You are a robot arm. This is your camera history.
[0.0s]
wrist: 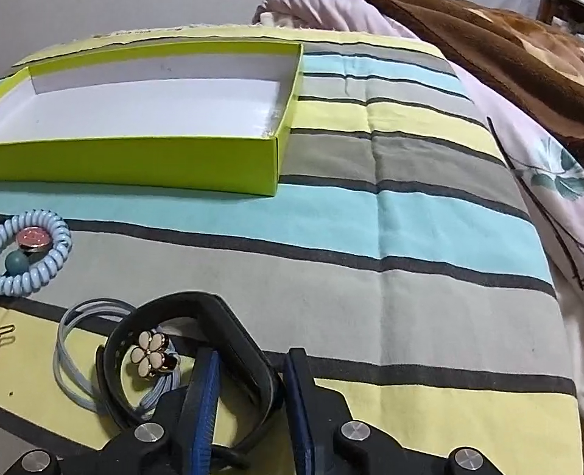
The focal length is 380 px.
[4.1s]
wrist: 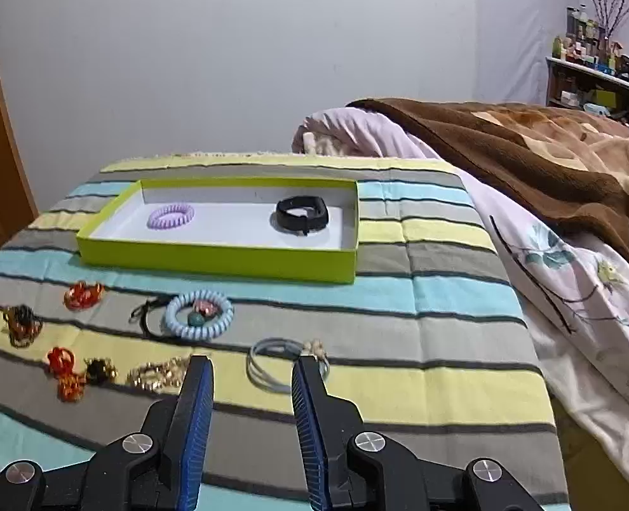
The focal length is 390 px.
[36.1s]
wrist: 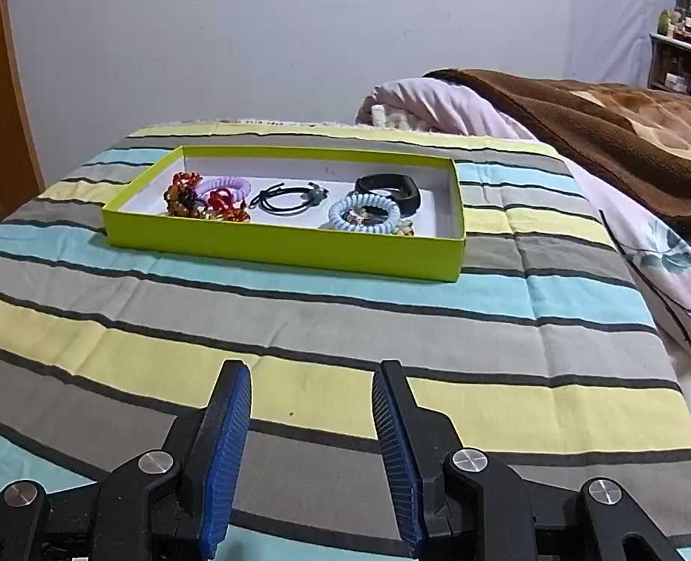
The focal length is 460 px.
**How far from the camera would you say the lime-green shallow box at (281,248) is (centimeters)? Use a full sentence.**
The z-distance from the camera to the lime-green shallow box at (281,248) is 31.4cm.

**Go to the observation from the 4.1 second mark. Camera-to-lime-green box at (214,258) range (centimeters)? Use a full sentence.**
The lime-green box at (214,258) has a depth from the camera of 33.2cm.

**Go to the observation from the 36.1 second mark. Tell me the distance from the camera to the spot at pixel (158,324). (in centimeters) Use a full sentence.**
The depth of the spot at pixel (158,324) is 27.0cm.

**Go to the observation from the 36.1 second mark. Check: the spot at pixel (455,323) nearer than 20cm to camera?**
no

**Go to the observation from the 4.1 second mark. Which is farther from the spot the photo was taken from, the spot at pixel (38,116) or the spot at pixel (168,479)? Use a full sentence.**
Of the spot at pixel (38,116) and the spot at pixel (168,479), the one farther from the camera is the spot at pixel (38,116).

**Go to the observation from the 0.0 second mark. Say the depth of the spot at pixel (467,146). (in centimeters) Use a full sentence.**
Relative to the camera, the spot at pixel (467,146) sits at a depth of 22.8cm.

